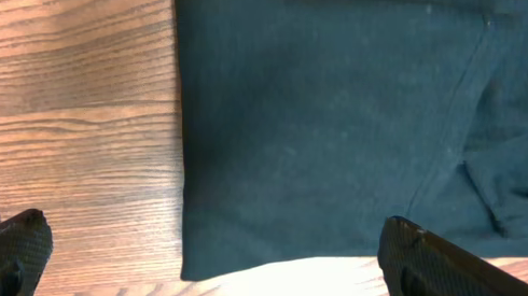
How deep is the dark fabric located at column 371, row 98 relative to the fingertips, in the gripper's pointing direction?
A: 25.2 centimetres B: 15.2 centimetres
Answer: B
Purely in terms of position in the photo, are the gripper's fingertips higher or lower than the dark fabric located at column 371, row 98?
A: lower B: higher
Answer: A
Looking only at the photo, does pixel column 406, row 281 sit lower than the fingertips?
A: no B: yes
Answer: B
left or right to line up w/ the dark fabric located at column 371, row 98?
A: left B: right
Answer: B
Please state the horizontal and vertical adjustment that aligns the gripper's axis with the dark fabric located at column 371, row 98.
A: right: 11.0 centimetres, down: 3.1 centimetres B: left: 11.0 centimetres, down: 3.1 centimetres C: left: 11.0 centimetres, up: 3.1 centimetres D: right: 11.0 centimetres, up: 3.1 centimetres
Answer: A
